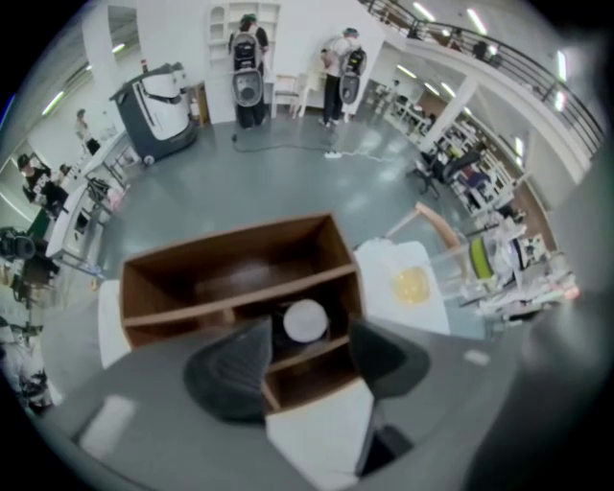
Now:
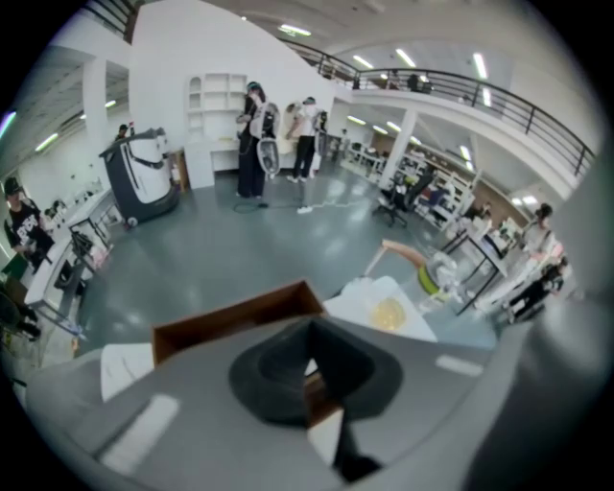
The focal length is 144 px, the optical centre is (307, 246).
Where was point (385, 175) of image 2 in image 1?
[428, 138]
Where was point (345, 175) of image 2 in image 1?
[384, 128]
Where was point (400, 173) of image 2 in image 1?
[445, 140]
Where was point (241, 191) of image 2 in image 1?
[264, 126]
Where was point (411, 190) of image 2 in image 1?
[453, 161]
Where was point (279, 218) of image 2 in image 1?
[304, 159]
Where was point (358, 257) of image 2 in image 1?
[380, 217]
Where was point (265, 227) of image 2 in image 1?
[287, 168]
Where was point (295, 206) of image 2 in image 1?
[323, 150]
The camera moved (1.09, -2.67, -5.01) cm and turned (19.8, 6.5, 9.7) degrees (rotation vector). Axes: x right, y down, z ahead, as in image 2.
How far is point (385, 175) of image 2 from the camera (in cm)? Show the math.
Match in image 1: (428, 138)
Lens distortion: too large to triangulate
Depth ≈ 342.9 cm
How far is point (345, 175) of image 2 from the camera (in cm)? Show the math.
Match in image 1: (384, 128)
Lens distortion: too large to triangulate
Depth ≈ 384.8 cm
